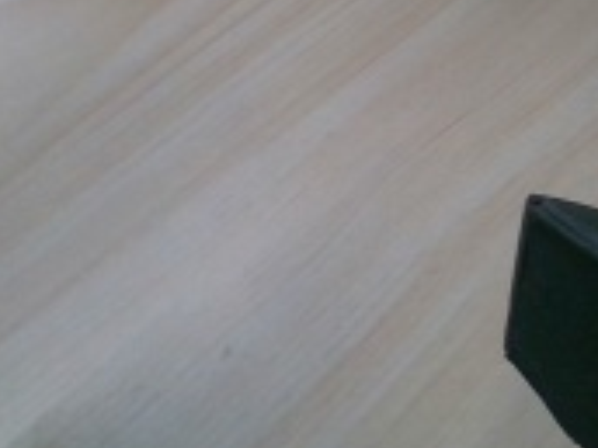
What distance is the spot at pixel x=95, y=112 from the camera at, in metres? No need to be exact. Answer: 0.17 m
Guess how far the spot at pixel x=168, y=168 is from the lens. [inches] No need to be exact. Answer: 6 in
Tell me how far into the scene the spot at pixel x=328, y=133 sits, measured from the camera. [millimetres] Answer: 178 mm
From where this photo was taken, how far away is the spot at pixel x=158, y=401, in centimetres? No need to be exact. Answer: 14 cm
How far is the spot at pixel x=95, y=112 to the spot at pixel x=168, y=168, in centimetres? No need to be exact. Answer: 2 cm
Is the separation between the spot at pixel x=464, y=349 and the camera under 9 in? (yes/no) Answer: Yes
